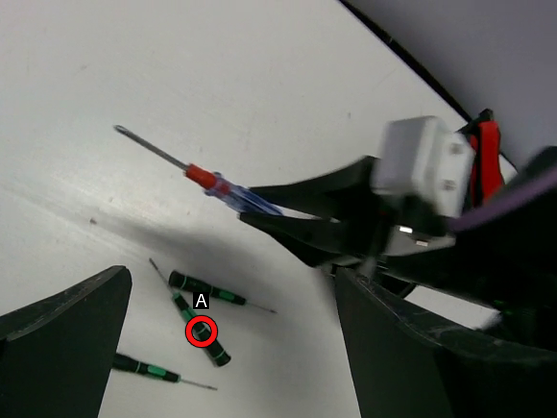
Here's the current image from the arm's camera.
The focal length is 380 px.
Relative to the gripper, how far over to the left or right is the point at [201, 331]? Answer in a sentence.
The lateral shift required before the jaws line up with the point at [201, 331] is 44 mm to the left.
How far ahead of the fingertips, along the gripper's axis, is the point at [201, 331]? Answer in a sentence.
Looking down the gripper's axis, the fingertips are behind the point at [201, 331] by 101 mm.
